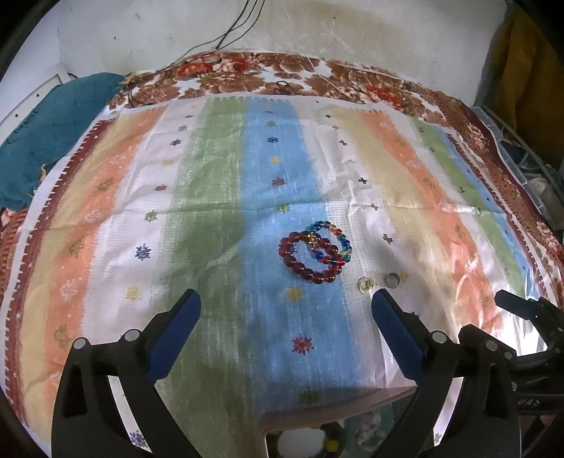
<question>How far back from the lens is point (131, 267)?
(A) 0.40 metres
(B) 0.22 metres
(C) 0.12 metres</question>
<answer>(B) 0.22 metres</answer>
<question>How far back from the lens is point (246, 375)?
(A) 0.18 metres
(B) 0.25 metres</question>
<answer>(A) 0.18 metres</answer>
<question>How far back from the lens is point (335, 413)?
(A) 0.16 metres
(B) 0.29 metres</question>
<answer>(A) 0.16 metres</answer>
